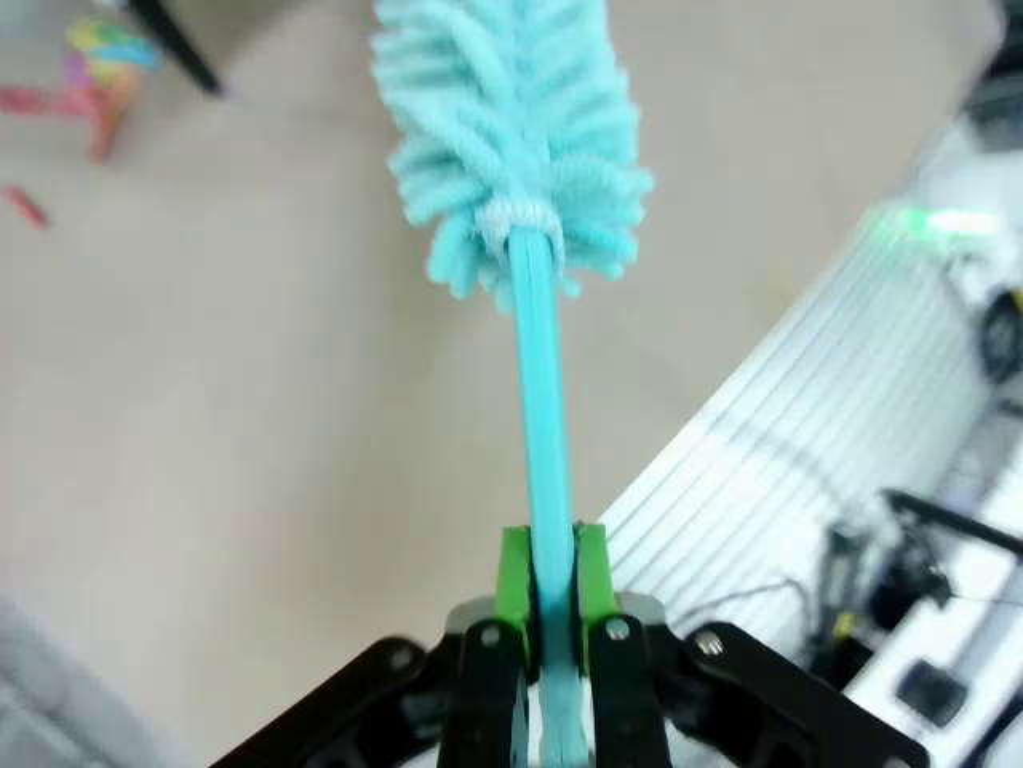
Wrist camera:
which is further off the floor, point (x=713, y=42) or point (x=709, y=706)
point (x=709, y=706)
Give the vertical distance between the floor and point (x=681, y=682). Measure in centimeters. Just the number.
29.4
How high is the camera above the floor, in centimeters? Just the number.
36.9
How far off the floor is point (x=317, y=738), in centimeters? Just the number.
29.6
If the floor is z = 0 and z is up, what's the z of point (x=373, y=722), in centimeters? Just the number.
28.9
